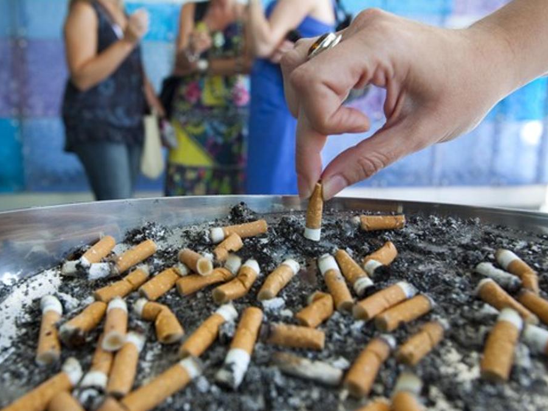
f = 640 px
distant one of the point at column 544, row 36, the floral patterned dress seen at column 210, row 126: The floral patterned dress seen at column 210, row 126.
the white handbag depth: 3.03 m.
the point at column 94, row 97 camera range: 2.76 m.
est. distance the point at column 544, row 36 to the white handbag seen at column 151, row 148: 2.02 m.
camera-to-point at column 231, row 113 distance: 2.84 m.
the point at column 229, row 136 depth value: 2.86 m.
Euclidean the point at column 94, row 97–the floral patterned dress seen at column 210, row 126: 0.51 m.
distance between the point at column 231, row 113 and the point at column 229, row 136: 0.10 m.
